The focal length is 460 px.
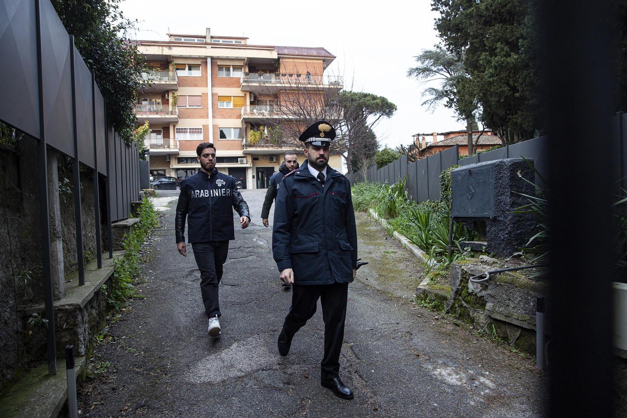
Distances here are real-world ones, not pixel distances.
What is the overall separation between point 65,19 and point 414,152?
12746mm

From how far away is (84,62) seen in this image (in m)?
5.28

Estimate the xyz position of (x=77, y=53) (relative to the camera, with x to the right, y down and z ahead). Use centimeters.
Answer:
(-253, -167, 488)

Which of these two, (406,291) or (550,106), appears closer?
(550,106)

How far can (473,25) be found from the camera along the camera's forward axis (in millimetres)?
17906

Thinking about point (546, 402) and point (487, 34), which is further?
point (487, 34)

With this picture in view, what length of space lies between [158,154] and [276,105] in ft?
63.8

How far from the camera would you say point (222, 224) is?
5207 millimetres

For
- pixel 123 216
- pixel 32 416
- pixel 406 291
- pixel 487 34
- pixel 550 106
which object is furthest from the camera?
pixel 487 34

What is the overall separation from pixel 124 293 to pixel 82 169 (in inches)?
67.5

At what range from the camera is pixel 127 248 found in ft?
24.9

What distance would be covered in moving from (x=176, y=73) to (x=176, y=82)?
1149 mm

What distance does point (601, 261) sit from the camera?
1070 millimetres

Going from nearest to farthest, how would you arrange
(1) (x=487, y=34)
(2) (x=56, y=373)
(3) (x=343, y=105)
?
1. (2) (x=56, y=373)
2. (1) (x=487, y=34)
3. (3) (x=343, y=105)

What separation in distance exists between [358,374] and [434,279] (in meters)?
2.82

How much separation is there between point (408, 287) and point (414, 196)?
6.43m

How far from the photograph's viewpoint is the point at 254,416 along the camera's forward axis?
10.3ft

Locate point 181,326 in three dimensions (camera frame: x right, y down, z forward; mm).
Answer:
(-1479, 1319, 5098)

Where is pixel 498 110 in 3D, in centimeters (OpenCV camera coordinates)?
(709, -376, 1742)

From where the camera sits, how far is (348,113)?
23.0 metres

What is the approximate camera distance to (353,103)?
23.8 m

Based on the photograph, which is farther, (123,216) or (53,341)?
(123,216)

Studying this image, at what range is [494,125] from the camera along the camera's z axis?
18.9 metres
